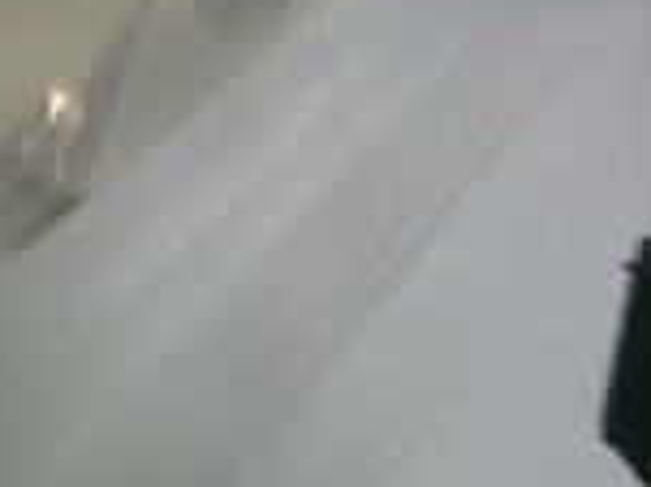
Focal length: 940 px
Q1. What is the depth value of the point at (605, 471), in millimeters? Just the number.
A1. 216

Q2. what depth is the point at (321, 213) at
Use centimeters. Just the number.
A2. 23.0

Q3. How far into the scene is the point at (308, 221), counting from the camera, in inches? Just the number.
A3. 8.9

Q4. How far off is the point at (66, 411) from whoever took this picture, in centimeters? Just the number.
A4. 18.1

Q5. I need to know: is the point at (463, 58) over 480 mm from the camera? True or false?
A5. False.

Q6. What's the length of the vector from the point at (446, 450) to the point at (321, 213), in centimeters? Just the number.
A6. 6.2

